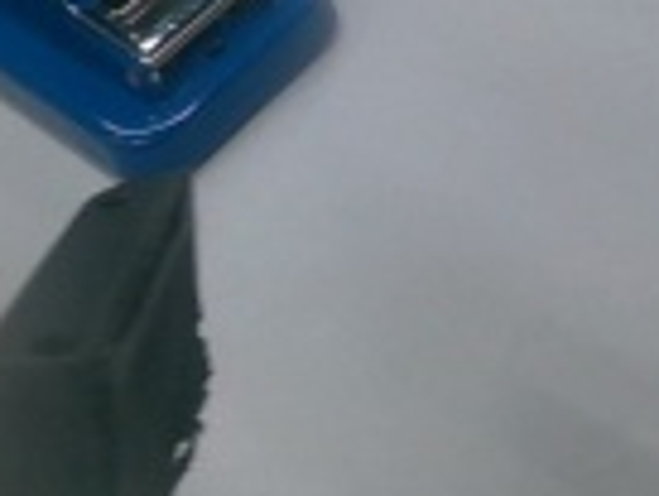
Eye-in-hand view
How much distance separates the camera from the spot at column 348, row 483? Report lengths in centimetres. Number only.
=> 14.3
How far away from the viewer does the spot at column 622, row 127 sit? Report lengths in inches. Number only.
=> 6.4
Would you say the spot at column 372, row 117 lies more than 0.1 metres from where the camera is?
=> yes
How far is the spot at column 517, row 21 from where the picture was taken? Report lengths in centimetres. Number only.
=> 17.7
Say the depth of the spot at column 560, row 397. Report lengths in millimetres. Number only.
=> 144
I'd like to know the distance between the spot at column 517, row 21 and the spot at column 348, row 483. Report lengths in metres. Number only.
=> 0.084
